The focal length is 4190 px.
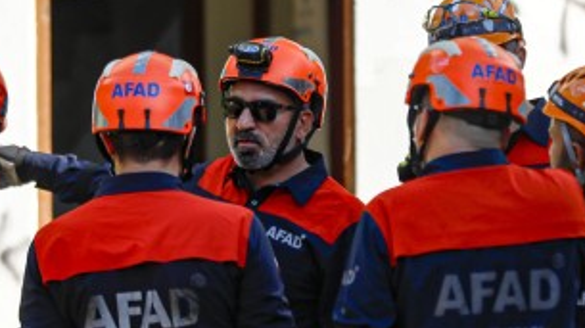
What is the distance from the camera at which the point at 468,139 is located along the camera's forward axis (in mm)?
9698

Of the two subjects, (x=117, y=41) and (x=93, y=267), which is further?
(x=117, y=41)

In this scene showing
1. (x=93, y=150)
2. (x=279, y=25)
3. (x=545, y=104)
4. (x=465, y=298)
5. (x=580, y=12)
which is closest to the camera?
(x=465, y=298)

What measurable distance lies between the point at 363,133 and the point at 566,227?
791 cm

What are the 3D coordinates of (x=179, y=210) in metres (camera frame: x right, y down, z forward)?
(-0.26, 0.11, 9.80)

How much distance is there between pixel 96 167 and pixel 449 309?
342cm

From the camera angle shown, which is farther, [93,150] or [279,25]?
[93,150]

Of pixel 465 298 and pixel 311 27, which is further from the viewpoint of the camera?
pixel 311 27

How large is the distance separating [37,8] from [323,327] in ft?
18.9

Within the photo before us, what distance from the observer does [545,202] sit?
9.57 metres

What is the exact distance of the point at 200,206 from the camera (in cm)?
987

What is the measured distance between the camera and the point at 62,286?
385 inches

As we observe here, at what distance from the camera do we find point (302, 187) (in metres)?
11.6

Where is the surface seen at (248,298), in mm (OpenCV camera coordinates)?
(-103, 315, 9817)

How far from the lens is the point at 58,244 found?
978 cm

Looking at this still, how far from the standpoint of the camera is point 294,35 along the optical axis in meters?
21.1

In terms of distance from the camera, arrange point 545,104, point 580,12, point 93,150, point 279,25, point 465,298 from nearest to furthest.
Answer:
1. point 465,298
2. point 545,104
3. point 580,12
4. point 279,25
5. point 93,150

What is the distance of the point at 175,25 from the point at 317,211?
519 inches

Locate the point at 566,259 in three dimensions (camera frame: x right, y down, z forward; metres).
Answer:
(0.63, 0.22, 9.57)

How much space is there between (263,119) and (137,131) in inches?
66.6

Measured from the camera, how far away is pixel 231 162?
40.0 feet

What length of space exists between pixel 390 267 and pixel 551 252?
369 millimetres

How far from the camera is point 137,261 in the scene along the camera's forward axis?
9646 mm
